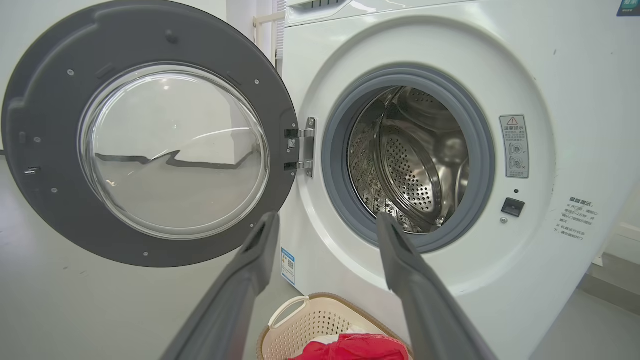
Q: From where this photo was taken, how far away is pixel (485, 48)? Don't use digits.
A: Three hundred millimetres
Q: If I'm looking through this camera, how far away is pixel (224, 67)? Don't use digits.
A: Four hundred ten millimetres
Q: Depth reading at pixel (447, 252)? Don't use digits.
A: Three hundred ninety-eight millimetres
